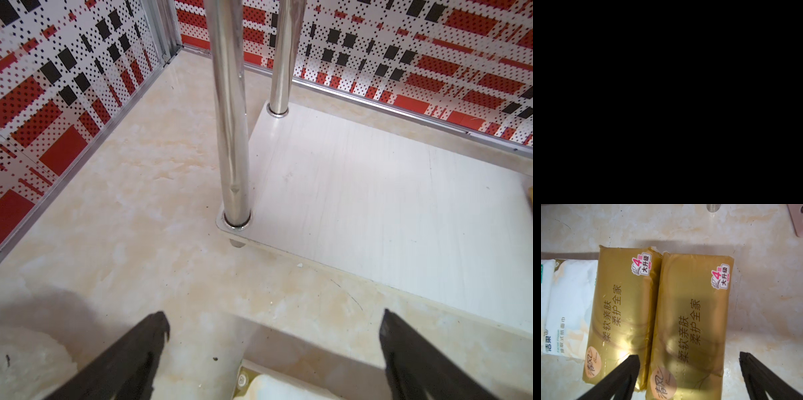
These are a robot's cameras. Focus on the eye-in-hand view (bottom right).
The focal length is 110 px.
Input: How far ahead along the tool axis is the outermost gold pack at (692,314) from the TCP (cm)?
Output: 3.3 centimeters along the approach axis.
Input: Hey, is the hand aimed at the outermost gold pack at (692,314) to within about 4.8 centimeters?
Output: yes
